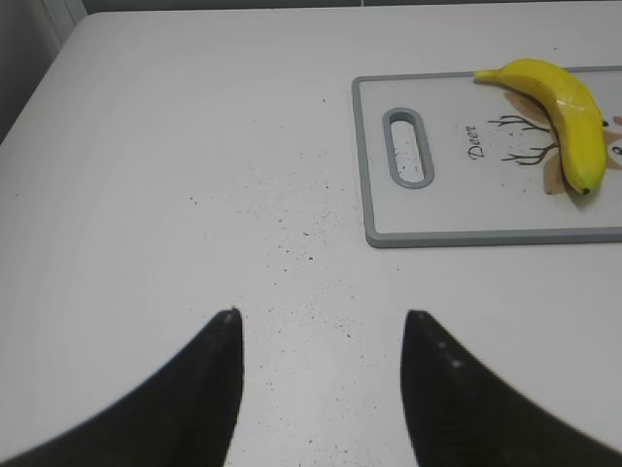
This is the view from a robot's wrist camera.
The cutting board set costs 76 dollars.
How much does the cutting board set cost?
The cutting board set costs 76 dollars.
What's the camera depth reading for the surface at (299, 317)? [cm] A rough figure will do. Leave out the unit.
36
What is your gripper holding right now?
Nothing
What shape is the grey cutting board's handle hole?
A long rounded slot
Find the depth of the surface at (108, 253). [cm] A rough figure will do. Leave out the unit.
40
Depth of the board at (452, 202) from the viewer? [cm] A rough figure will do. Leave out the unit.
42
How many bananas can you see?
One
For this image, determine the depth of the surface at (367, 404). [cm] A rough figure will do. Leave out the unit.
32
